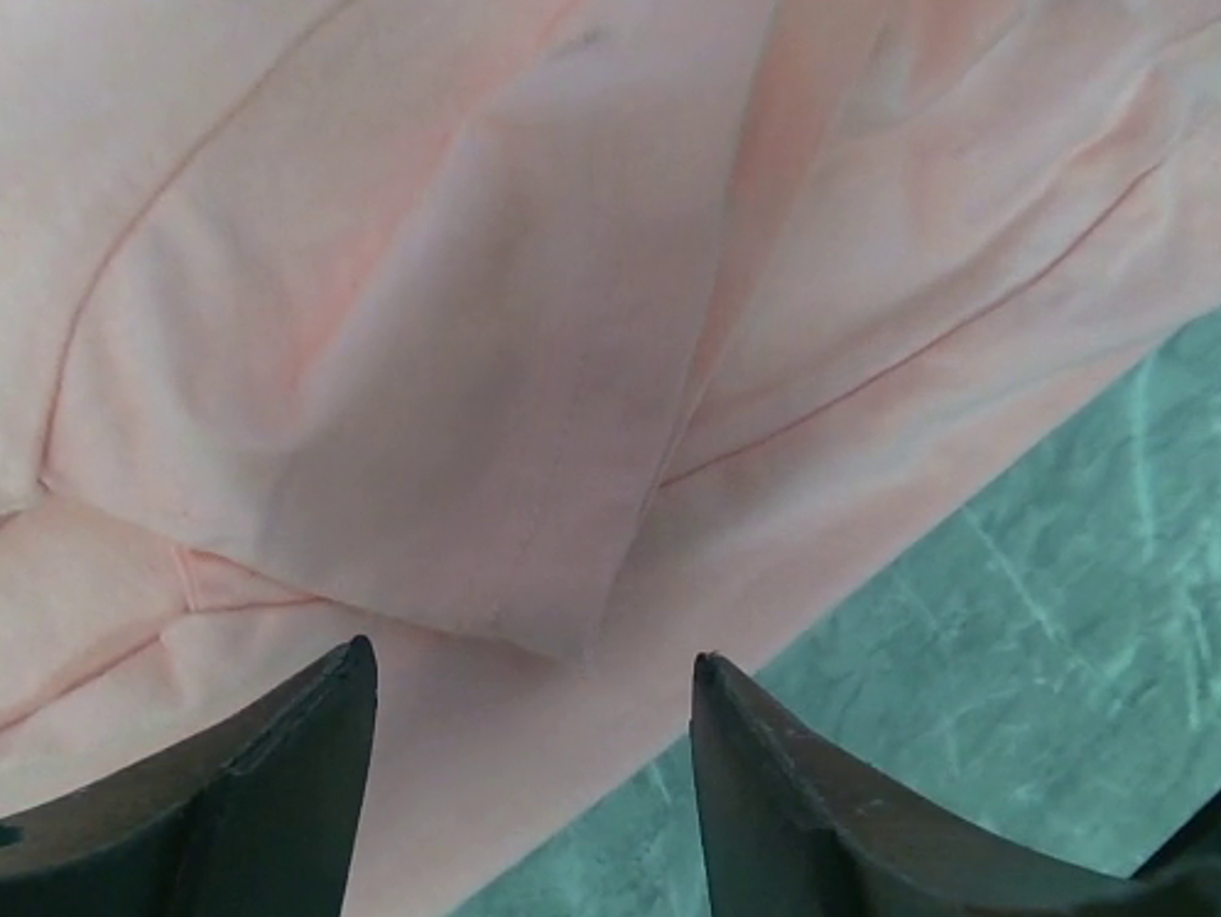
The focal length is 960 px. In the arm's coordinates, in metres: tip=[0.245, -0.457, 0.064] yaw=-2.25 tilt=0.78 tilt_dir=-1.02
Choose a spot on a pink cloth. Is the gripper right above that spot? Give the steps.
Pink cloth: pixel (533, 324)
Where the gripper would land: (477, 617)
Error right in the image ≈ 0.011 m
Error up in the image ≈ 0.056 m
Image right, in the arm's axes = (cos(yaw), sin(yaw)) = (cos(-2.25), sin(-2.25)) = (-0.628, -0.778)
Image up, in the arm's axes = (-sin(yaw), cos(yaw)) = (0.778, -0.628)
Move = error right · image right + error up · image up = 0.011 · (-0.628, -0.778) + 0.056 · (0.778, -0.628) = (0.037, -0.044) m
Target = tip + move = (0.245, -0.457) + (0.037, -0.044) = (0.282, -0.501) m
Length of the move = √(0.037² + (-0.044)²) = 0.057 m
Lined up (within 0.02 m)? 0.057 ≥ 0.02, so no
